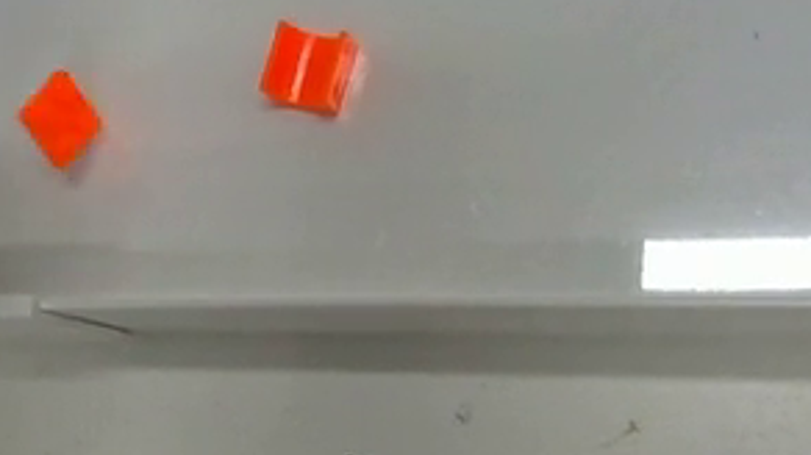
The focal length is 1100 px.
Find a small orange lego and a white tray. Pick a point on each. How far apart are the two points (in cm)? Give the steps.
Small orange lego: pixel (312, 67), depth: about 23.4 cm
White tray: pixel (762, 12), depth: about 20.7 cm
Difference across the image: about 8.4 cm
Depth difference = 23.4 - 20.7 = 2.7 cm
Distance = sqrt(difference across the image^2 + depth difference^2) = sqrt(8.4^2 + 2.7^2) = 8.8 cm
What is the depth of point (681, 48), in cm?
21.2
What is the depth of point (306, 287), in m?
0.237
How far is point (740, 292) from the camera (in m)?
0.201
